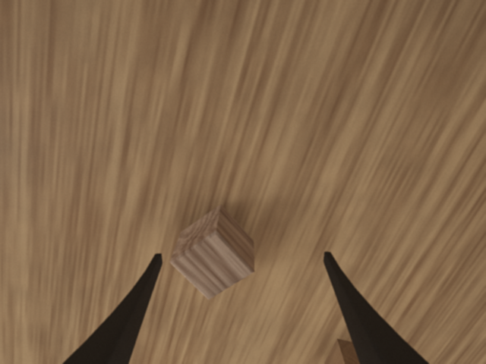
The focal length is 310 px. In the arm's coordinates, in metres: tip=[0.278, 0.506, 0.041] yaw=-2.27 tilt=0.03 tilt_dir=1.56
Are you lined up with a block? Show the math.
Block: pixel (214, 253)
Going straight down, the gripper lands at: (244, 203)
Offset right in the picture ~ -0.017 m
Offset up in the picture ~ -0.013 m
Picture right, in the arm's axes = (cos(yaw), sin(yaw)) = (cos(-2.27), sin(-2.27)) = (-0.644, -0.765)
Picture up, in the arm's axes = (-sin(yaw), cos(yaw)) = (0.765, -0.644)
Move = offset right * picture right + offset up * picture up = -0.017 * (-0.644, -0.765) + (-0.013) * (0.765, -0.644) = (0.001, 0.021) m
Goal = tip + move = (0.278, 0.506) + (0.001, 0.021) = (0.279, 0.527) m
Length of the move = sqrt(0.001**2 + 0.021**2) = 0.021 m
Lined up (within 0.02 m)? 0.021 >= 0.02, so no
